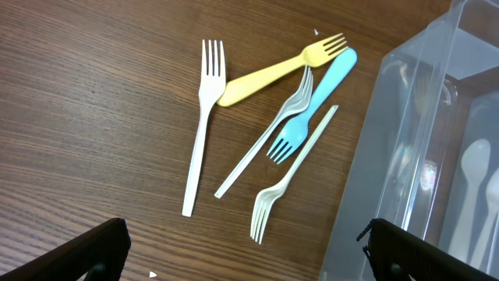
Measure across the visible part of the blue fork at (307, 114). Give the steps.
Actual size ≈ 15.6 cm
Edge pixels: (274, 161), (353, 49)
Size in pixels = √((353 − 274)² + (161 − 49)²) = 137 px
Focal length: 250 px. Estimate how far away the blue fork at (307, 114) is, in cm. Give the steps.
Depth = focal length × actual size / size in pixels = 250 × 15.6 / 137 = 28.5 cm
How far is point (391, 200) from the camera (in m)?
0.197
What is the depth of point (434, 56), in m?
0.207
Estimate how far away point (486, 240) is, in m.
0.304
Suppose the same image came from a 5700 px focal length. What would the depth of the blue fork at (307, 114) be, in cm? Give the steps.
Depth = focal length × actual size / size in pixels = 5700 × 15.6 / 137 = 649.1 cm
